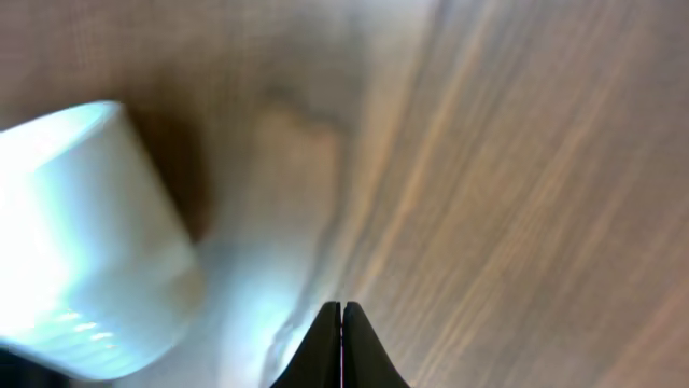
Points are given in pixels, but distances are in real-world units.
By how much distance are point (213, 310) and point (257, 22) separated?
0.475ft

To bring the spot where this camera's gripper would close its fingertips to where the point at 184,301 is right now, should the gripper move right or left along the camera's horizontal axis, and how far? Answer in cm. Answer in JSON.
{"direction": "left", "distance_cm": 6.2}

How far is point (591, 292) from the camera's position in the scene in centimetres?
21.5

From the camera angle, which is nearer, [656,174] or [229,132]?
[229,132]

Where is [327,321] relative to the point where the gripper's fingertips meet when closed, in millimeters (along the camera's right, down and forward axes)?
(-3, -5, -16)

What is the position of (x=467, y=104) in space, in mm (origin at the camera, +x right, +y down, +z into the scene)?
(54, -40, 152)

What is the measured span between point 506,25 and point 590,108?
0.059 metres

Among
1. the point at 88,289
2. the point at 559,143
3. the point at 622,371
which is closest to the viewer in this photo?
the point at 88,289

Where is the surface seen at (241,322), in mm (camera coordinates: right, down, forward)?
(-58, 71, 193)

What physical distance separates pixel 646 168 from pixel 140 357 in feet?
0.810

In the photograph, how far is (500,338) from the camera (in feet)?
0.736

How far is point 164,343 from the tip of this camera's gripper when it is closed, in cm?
7.9

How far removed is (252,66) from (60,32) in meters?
0.067

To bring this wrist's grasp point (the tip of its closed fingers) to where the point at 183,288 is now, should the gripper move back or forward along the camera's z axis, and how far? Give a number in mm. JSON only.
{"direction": "forward", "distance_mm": 39}

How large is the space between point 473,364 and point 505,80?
18.4cm

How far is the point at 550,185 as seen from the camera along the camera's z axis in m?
0.176

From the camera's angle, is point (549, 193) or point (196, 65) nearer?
point (196, 65)

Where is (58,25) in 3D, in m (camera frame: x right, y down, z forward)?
(-0.102, -0.060, 0.123)

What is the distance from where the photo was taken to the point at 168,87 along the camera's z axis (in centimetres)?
13.6

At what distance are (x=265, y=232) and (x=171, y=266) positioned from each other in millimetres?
49

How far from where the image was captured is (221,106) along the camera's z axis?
0.141 metres

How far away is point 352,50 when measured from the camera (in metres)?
0.138

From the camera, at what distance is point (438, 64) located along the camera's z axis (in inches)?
5.65

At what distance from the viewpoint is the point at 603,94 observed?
0.158 metres

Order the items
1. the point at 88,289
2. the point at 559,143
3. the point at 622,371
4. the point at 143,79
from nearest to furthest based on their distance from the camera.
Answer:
the point at 88,289 → the point at 143,79 → the point at 559,143 → the point at 622,371

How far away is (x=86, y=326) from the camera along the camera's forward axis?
112 millimetres
